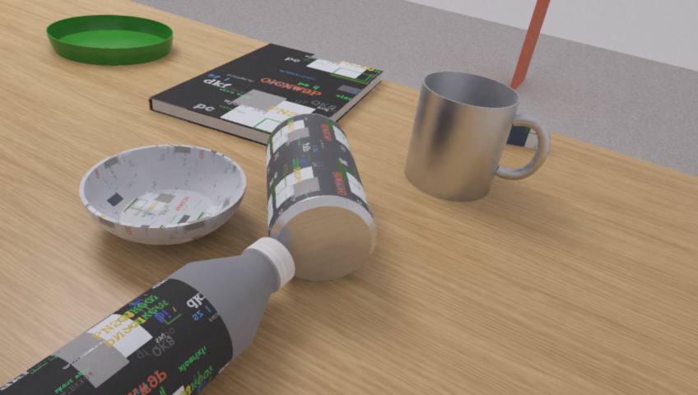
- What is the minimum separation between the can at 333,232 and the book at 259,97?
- 4.8 centimetres.
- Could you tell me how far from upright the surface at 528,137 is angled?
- 0°.
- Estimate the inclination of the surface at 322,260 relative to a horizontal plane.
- 90°.
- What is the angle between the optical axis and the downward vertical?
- 57°.
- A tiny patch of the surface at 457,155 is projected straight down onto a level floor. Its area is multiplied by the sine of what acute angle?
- 0°.
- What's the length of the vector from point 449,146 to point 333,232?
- 15.0 centimetres.
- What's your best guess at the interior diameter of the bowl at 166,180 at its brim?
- 10.0 centimetres.
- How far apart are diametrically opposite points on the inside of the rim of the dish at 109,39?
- 14.3 centimetres.
